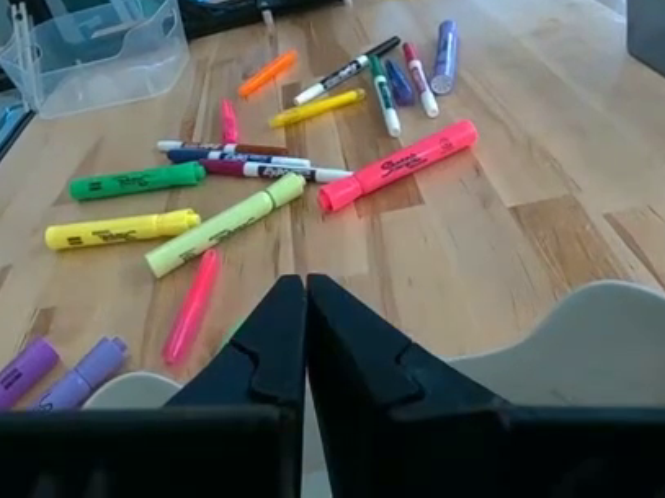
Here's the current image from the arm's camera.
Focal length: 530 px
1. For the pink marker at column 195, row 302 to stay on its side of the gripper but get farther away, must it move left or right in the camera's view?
left
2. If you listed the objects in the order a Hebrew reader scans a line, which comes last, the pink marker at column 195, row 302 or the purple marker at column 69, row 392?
the purple marker
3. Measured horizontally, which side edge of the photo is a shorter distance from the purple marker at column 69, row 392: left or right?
left
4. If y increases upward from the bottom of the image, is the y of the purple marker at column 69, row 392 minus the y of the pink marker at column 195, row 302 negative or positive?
negative
